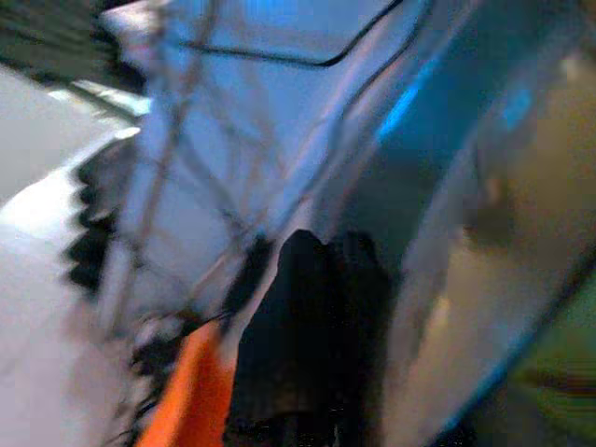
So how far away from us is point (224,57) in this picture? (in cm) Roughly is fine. Depth: 39 cm.
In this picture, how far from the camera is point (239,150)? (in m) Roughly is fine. About 0.46 m.
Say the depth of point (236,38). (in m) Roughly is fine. About 0.38 m from the camera.
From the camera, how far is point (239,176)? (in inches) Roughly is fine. Maybe 19 in.
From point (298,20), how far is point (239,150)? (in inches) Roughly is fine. Estimated: 7 in.
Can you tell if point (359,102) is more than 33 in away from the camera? No.
